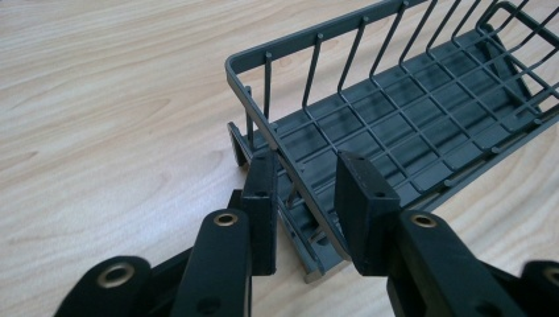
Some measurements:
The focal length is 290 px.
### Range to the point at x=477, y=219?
Somewhere near 20.3 centimeters.

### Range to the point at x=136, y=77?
Somewhere near 23.7 centimeters.

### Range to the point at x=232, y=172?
Somewhere near 20.6 centimeters.

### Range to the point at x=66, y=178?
Somewhere near 19.6 centimeters.

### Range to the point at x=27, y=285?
Somewhere near 16.7 centimeters.

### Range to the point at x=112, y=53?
Somewhere near 24.6 centimeters.

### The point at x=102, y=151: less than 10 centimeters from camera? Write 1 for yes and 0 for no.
0

